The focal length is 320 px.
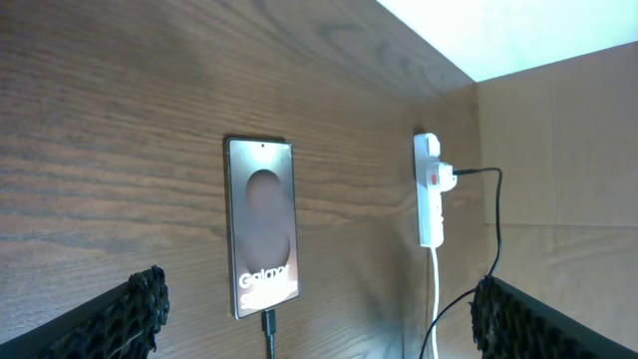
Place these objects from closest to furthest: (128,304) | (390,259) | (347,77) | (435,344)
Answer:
(128,304) → (347,77) → (390,259) → (435,344)

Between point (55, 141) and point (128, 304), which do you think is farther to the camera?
point (55, 141)

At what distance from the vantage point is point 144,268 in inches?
9.32

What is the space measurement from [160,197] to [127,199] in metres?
0.024

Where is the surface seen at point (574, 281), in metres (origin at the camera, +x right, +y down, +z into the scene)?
(0.613, 0.247, 0.776)

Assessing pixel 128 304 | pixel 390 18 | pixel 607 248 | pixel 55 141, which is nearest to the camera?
pixel 128 304

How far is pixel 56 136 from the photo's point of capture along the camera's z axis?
203mm

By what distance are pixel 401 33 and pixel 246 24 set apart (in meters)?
0.358

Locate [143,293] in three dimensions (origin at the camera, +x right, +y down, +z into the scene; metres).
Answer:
(-0.048, 0.031, 0.087)

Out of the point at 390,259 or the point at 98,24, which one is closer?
the point at 98,24

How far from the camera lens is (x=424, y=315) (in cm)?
58.2

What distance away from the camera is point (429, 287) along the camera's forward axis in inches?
23.76

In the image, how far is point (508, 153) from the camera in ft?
2.875

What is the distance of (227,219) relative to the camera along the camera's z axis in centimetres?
29.0

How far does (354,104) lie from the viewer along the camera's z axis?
455 millimetres

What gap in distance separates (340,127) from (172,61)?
0.729 ft

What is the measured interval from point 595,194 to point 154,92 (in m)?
0.929

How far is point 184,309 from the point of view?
0.258 meters

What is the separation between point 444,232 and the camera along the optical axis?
2.215 feet

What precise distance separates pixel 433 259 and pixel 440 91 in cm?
36.0

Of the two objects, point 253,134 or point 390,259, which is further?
point 390,259

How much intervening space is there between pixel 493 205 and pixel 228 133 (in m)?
0.838

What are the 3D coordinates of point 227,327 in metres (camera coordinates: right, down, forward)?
(-0.083, 0.131, 0.285)
